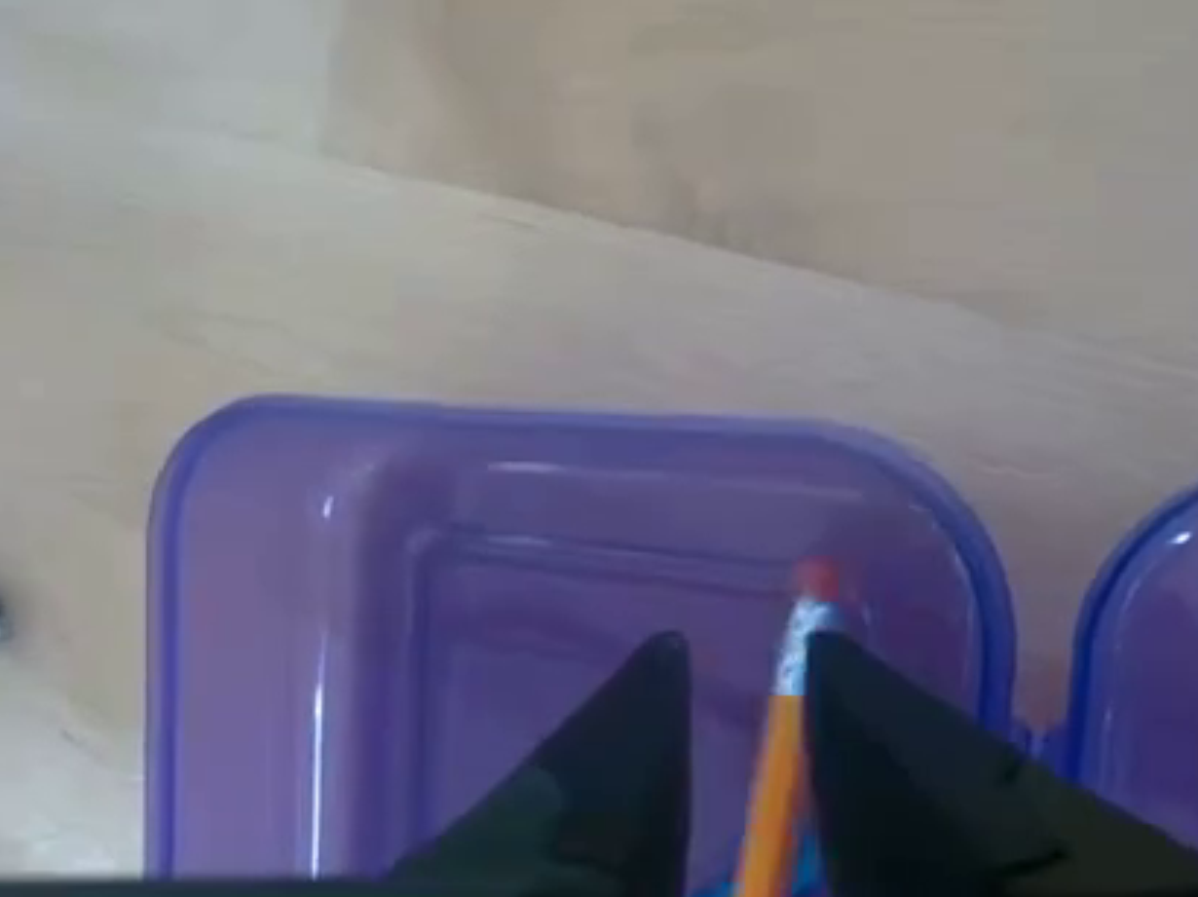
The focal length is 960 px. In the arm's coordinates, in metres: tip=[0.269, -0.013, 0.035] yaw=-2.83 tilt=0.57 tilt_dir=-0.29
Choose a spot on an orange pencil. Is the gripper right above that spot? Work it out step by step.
Orange pencil: pixel (769, 845)
Where the gripper would land: (883, 628)
Offset right in the image ≈ -0.006 m
Offset up in the image ≈ -0.024 m
Image right, in the arm's axes = (cos(yaw), sin(yaw)) = (cos(-2.83), sin(-2.83)) = (-0.952, -0.307)
Image up, in the arm's axes = (-sin(yaw), cos(yaw)) = (0.307, -0.952)
Move = offset right * image right + offset up * image up = -0.006 * (-0.952, -0.307) + (-0.024) * (0.307, -0.952) = (-0.002, 0.025) m
New position = tip + move = (0.269, -0.013) + (-0.002, 0.025) = (0.267, 0.012) m
Length of the move = sqrt((-0.002)^2 + 0.025^2) = 0.025 m
Lined up (within 0.02 m)? 0.025 >= 0.02, so no
